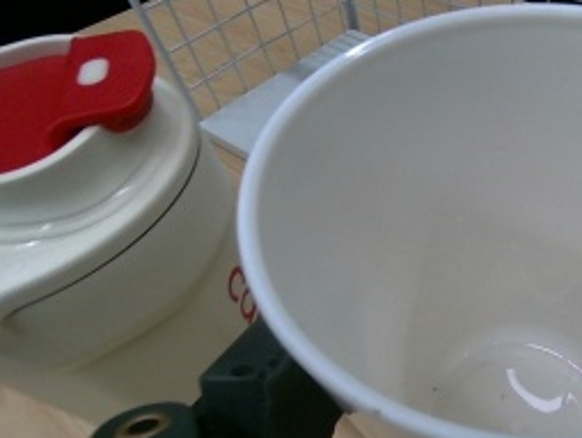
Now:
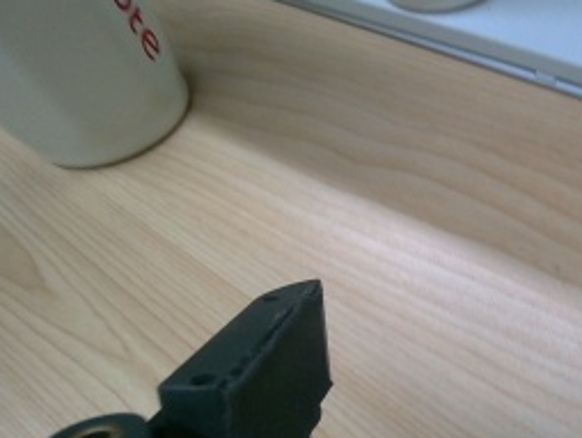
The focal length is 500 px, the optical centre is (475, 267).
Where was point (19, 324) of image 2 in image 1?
out of view
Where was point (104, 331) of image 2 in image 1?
out of view
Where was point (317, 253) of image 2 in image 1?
out of view
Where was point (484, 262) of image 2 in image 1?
out of view
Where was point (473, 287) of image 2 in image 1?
out of view
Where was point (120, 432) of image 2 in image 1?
on the gripper
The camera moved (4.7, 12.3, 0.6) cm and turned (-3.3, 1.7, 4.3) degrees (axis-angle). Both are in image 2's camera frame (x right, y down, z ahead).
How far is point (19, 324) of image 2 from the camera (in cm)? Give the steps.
In image 1: out of view, so can't triangulate
Estimated depth ~ 17.3 cm
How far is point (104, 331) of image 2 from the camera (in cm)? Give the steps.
In image 1: out of view, so can't triangulate
Estimated depth ~ 17.0 cm
